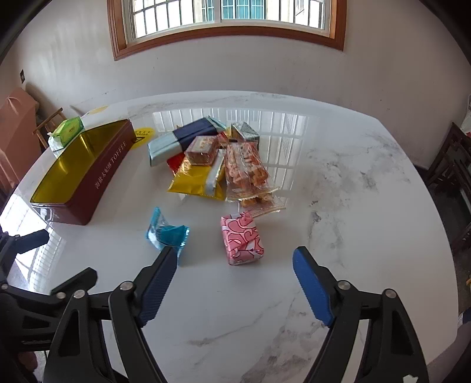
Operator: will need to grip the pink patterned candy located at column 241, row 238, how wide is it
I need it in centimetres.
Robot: Around 3.4cm.
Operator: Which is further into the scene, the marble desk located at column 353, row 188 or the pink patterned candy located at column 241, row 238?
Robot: The marble desk.
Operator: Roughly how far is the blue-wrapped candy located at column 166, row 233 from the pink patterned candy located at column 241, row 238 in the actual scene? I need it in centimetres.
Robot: Around 7.4cm.
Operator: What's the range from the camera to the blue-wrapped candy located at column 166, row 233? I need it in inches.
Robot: Around 6.6in.
